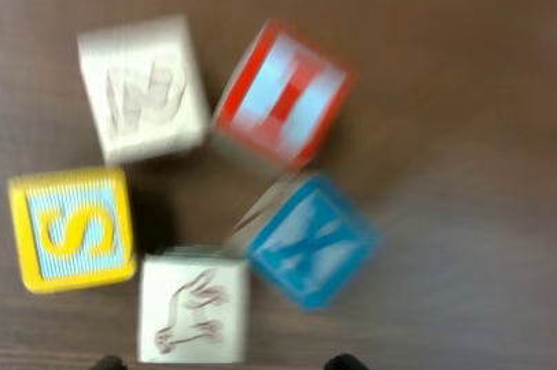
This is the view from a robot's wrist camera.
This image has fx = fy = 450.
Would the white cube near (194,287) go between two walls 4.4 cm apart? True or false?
true
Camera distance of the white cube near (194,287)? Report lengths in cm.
13.3 cm
